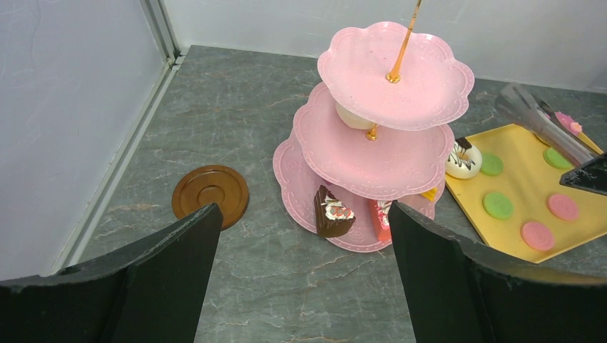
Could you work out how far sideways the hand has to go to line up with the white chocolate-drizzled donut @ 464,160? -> right 25.0 cm
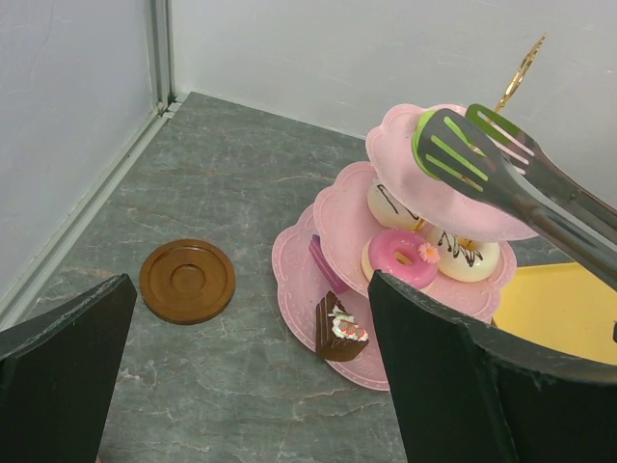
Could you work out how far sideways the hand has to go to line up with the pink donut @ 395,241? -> right 13.2 cm
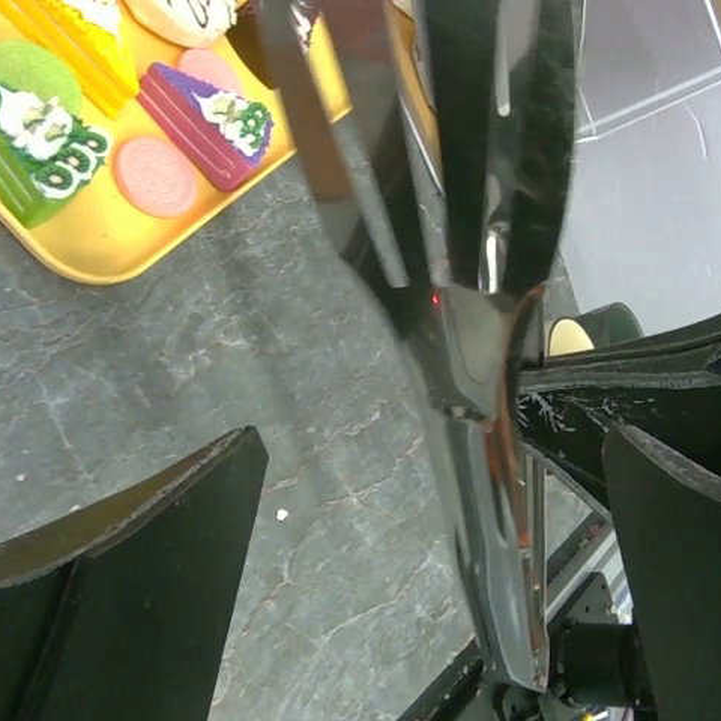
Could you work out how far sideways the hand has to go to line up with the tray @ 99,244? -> left 16.5 cm
